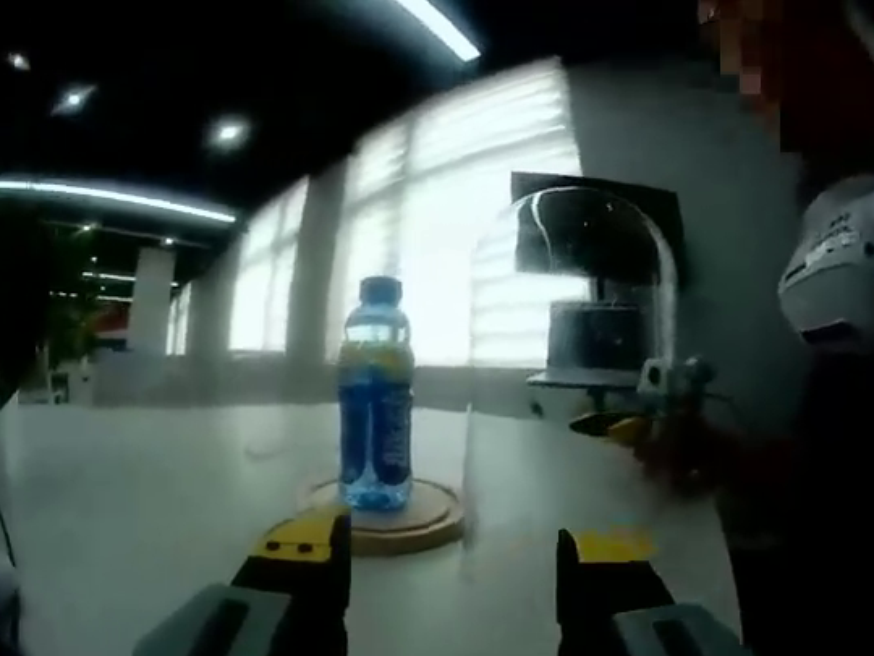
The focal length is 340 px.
To grasp the blue bottle, what opening width is needed? Roughly is fine. Tell me briefly.
Answer: My estimate is 7 centimetres.
For this image, determine the depth of the blue bottle. Roughly is fine. Tell me briefly.
Answer: Maybe 28 centimetres.
